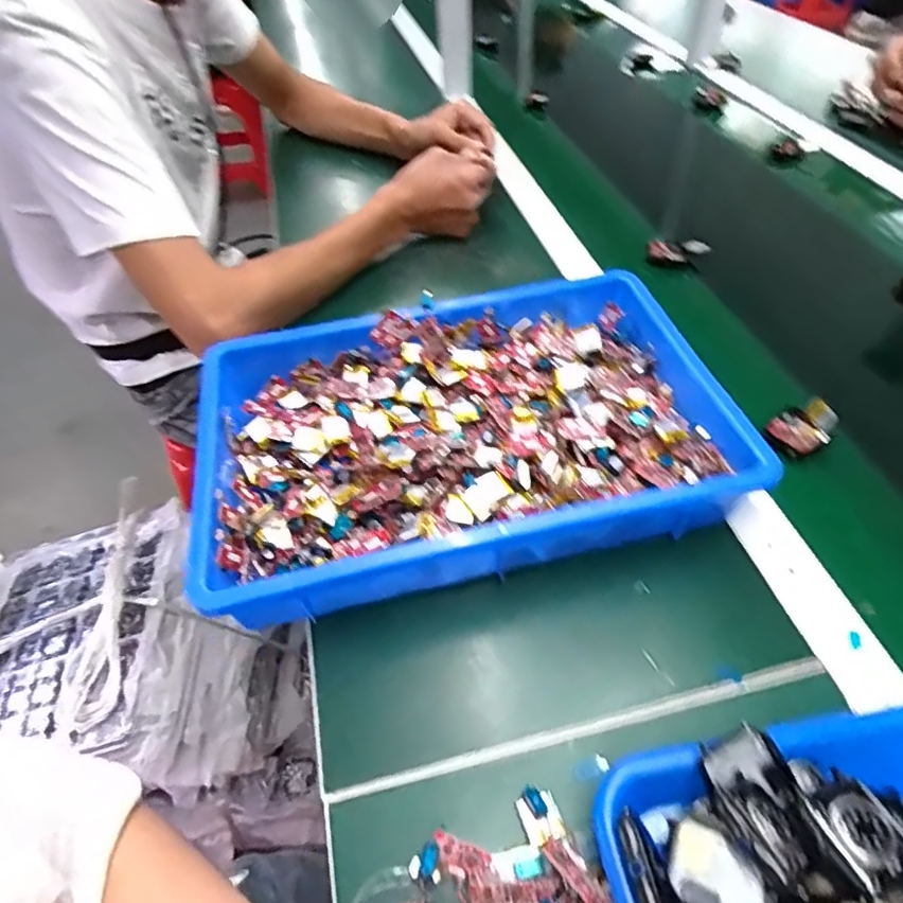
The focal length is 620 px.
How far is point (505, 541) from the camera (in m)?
0.433
